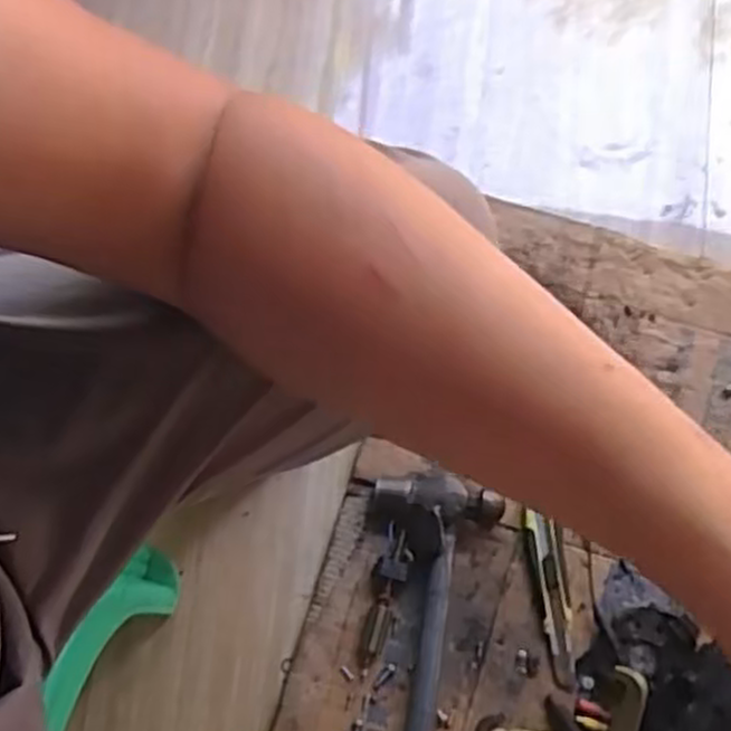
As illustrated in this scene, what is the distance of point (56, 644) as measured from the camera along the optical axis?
0.500 m

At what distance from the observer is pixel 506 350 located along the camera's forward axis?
0.278m

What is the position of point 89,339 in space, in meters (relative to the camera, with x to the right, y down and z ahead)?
(-0.129, -0.012, 0.403)

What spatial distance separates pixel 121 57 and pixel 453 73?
2.522ft

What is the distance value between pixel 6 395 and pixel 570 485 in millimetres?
289

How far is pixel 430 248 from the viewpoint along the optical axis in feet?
0.965

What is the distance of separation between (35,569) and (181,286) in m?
0.228

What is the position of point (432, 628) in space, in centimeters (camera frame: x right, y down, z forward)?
(6.1, 24.2, 77.2)

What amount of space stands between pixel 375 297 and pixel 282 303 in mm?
37

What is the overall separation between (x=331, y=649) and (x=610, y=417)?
590 mm

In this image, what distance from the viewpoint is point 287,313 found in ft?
1.018

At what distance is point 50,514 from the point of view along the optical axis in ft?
1.485

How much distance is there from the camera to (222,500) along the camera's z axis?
0.832m

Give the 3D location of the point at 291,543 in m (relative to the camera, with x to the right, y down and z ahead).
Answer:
(-0.072, 0.174, 0.822)

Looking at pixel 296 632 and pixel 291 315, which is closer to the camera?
pixel 291 315

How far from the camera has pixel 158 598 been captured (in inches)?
29.31

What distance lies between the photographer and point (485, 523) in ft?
2.702

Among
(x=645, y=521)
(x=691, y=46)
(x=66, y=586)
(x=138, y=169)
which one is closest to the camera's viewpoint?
(x=645, y=521)

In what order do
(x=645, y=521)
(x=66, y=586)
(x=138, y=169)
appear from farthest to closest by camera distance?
(x=66, y=586)
(x=138, y=169)
(x=645, y=521)

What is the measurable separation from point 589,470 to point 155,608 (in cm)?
56.1

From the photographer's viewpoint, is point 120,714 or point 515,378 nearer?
point 515,378

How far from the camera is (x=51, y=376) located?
41.7 cm
